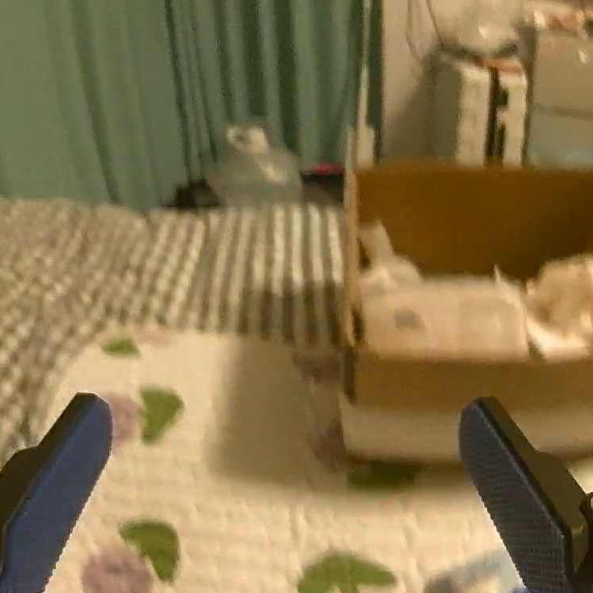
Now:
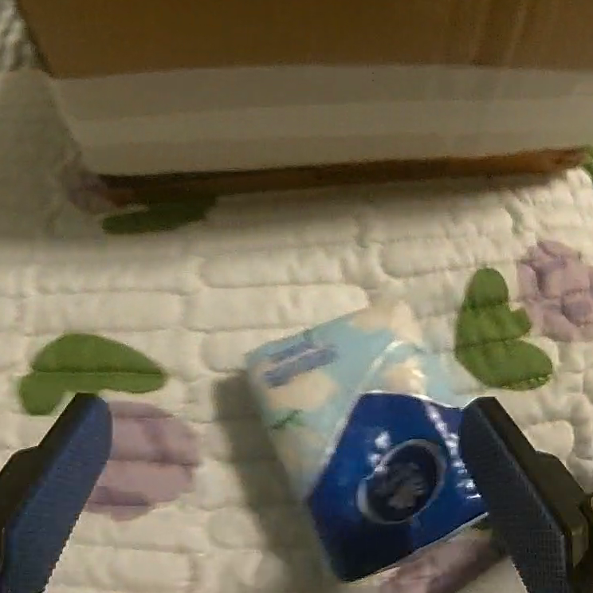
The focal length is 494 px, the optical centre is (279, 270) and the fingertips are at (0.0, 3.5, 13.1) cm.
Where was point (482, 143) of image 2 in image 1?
[587, 438]
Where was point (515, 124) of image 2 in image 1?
out of view
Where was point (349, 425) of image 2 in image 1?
out of view
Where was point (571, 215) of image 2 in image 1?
out of view
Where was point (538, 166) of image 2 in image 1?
out of view
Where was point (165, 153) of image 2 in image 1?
[404, 448]
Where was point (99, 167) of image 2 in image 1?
[360, 452]
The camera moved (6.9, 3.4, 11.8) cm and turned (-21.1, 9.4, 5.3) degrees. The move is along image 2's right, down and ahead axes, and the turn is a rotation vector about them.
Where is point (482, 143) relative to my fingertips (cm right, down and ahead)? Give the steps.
Match in image 1: (587, 438)
Lens distortion: too large to triangulate
Estimated depth ≈ 16.5 cm
Right of the camera ≈ 7.4 cm
Down from the camera ≈ -4.6 cm
From the fingertips = (right, down, depth) - fingertips = (7.4, -4.6, 16.5) - (0.0, 3.5, 13.1) = (7.4, -8.1, 3.4) cm
Would closing now pinch that exact spot? no
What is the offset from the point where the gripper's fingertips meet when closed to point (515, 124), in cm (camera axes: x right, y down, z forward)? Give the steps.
Match in image 1: out of view, so can't triangulate
Estimated depth ≈ 15.7 cm
Right of the camera ≈ 8.4 cm
Down from the camera ≈ -5.2 cm
From the fingertips = (right, down, depth) - fingertips = (8.4, -5.2, 15.7) - (0.0, 3.5, 13.1) = (8.4, -8.7, 2.6) cm
Would closing now pinch that exact spot? no
